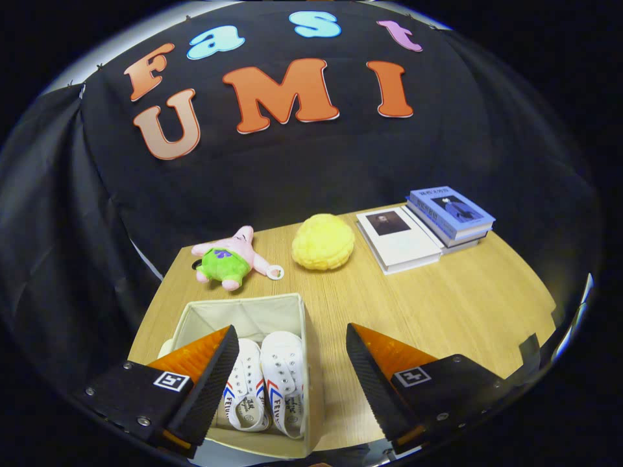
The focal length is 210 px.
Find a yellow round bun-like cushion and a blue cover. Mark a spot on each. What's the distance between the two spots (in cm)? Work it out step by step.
Yellow round bun-like cushion: at (324, 240), depth ≈ 48.1 cm
Blue cover: at (456, 215), depth ≈ 44.0 cm
Offset across the image ≈ 37.6 cm
Depth offset = 48.1 - 44.0 = 4.1 cm
Total distance = √(offset across the image² + depth offset²) = √(37.6² + 4.1²) = 37.8 cm
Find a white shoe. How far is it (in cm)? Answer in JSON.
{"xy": [248, 373], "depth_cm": 26.1}
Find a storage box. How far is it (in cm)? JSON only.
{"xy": [263, 315], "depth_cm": 32.6}
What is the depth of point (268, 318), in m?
0.33
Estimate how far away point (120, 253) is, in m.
0.74
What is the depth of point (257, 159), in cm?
70.0
